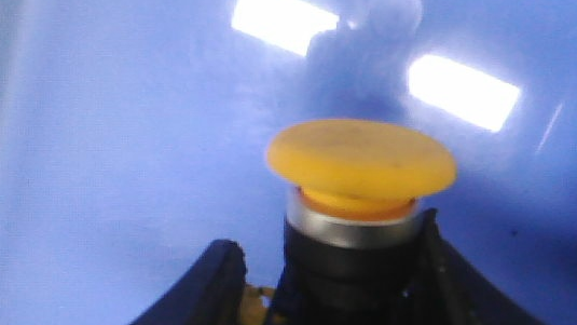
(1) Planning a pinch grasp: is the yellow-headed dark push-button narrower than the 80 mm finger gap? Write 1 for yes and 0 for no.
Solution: 1
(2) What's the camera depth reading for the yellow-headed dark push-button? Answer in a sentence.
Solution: Along the camera's viewing axis, the yellow-headed dark push-button is 102 mm out.
